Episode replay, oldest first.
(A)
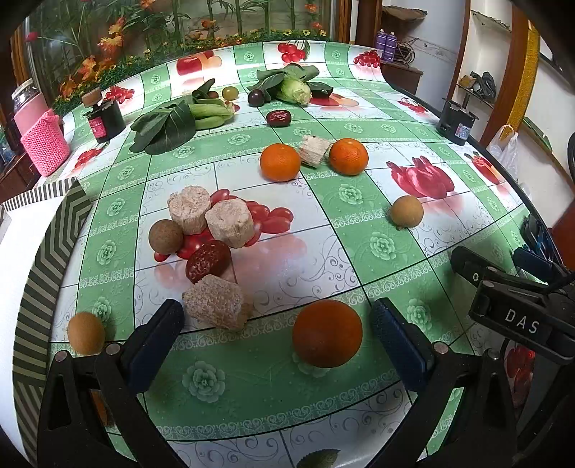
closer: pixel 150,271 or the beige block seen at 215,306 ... the beige block seen at 215,306
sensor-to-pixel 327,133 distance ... 22.0 centimeters
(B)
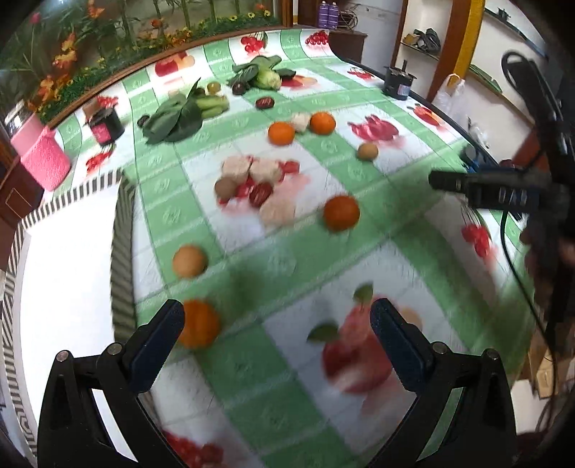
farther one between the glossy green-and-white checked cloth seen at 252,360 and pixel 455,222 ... pixel 455,222
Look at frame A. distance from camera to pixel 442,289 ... 11.5 centimeters
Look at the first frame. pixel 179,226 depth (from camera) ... 12.9 centimeters
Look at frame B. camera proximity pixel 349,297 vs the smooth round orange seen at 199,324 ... the smooth round orange seen at 199,324
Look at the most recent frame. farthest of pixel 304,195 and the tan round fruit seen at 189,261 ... pixel 304,195
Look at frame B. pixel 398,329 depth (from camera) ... 7.6 centimeters
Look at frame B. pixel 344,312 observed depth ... 15.7 centimeters
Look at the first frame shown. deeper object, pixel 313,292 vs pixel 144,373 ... pixel 313,292
